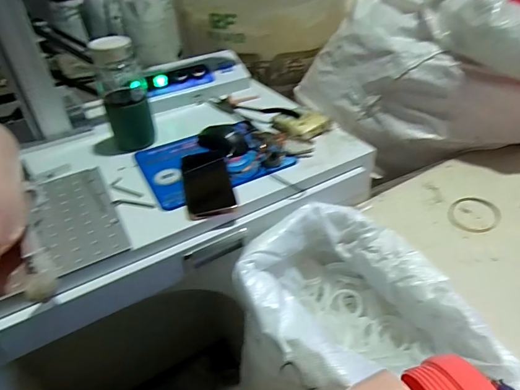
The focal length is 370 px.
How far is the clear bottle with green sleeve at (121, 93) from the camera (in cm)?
70.0
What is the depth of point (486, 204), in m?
0.683
